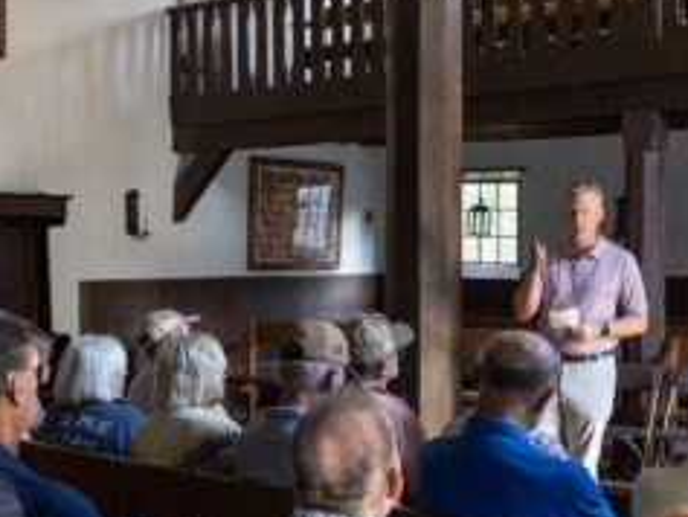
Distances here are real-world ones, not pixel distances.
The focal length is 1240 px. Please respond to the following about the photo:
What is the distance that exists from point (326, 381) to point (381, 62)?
7207 millimetres

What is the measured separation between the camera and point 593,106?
946 centimetres

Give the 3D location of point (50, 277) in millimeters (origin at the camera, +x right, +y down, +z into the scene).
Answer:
(-2670, 175, 11299)

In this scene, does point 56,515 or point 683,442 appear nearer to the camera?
point 56,515

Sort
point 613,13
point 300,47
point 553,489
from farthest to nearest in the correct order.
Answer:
point 300,47 → point 613,13 → point 553,489

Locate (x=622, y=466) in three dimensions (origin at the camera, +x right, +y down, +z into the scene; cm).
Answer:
(174, 130, 765)

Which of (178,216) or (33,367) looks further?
(178,216)

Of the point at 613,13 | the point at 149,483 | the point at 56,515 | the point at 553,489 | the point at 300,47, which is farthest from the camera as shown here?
the point at 300,47

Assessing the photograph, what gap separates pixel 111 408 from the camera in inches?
159

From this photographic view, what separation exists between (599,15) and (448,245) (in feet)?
17.6

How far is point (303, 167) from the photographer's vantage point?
1396 cm

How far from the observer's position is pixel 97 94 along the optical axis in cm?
1169

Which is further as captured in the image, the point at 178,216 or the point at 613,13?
the point at 178,216

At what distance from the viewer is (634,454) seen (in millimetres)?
7235

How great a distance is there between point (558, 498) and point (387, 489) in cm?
89

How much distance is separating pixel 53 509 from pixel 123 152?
32.5 feet

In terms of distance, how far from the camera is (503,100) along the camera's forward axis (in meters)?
10.1

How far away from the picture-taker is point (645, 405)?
870 cm

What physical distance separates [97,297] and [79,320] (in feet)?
1.01

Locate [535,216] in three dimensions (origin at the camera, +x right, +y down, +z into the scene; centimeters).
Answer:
(214, -46, 1384)

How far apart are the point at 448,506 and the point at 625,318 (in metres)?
2.58

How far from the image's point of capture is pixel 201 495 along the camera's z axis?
10.8 feet

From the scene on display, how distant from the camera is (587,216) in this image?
5228mm
